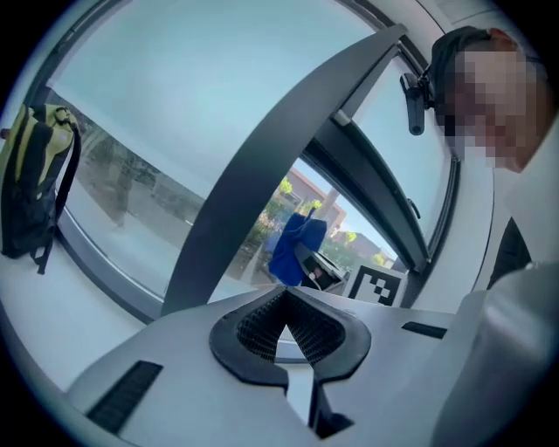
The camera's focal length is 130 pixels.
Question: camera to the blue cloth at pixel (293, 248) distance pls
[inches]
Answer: Looks like 10.1 inches.

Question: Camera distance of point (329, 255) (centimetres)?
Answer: The depth is 46.1 centimetres.

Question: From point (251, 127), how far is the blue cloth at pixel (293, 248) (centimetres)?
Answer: Best guess: 26.0 centimetres.

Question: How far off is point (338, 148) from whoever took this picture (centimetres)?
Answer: Looks like 24.7 centimetres.

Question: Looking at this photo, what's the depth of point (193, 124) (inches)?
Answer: Somewhere near 8.3 inches.

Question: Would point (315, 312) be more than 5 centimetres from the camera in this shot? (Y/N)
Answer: Y

